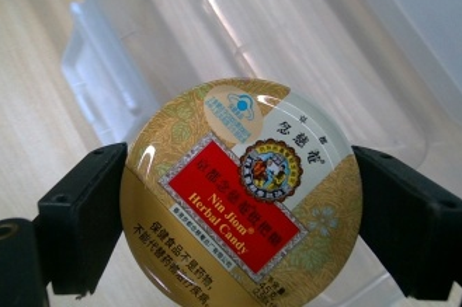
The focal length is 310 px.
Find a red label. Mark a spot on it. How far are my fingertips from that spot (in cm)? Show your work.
Where the fingertips would meet: at (230, 156), depth ≈ 11.2 cm
Red label: at (250, 224), depth ≈ 7.5 cm
Ahead = object depth - fingertip depth = 7.5 - 11.2 = -3.7 cm
Right of the fingertips ≈ 0.2 cm
Down from the fingertips ≈ 1.5 cm
Total distance = √(ahead² + right² + down²) = √((-3.7)² + 0.2² + 1.5²) = 4.0 cm
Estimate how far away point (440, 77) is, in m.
0.253
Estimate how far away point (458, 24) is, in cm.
26.0
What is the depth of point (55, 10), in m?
0.252
